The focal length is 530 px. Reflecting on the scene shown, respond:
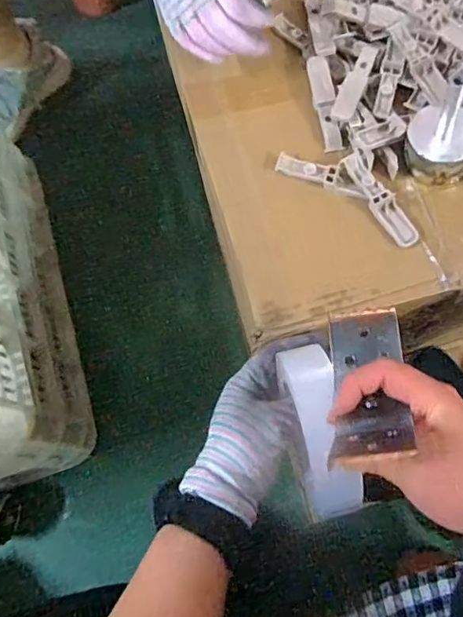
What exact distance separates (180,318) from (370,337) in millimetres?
531

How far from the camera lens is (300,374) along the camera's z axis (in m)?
0.371

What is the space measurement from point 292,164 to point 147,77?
53.3cm

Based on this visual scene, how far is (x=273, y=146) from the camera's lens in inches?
19.81

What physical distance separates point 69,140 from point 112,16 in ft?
0.907

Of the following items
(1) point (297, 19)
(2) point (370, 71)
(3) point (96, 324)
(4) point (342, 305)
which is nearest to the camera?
(4) point (342, 305)

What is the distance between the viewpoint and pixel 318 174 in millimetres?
480

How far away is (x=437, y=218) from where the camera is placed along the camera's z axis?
46.3 centimetres

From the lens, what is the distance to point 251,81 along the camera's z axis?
53.3 cm

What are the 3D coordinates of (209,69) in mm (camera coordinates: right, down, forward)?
(-20, -243, 534)

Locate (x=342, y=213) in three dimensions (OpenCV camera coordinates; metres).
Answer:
(0.103, -0.088, 0.472)

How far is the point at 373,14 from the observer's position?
509 millimetres

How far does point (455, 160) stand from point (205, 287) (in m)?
0.487

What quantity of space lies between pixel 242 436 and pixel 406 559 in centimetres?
15.3

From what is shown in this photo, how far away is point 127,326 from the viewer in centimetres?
83.3

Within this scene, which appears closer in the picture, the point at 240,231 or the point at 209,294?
the point at 240,231

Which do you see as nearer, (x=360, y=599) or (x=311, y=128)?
(x=360, y=599)

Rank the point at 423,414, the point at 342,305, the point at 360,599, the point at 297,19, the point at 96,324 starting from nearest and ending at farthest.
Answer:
the point at 423,414, the point at 360,599, the point at 342,305, the point at 297,19, the point at 96,324

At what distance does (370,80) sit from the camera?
0.503 m

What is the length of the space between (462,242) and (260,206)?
184mm

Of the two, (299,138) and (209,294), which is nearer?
(299,138)

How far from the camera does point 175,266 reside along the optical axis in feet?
2.836

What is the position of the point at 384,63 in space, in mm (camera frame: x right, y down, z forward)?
(152, -242, 500)
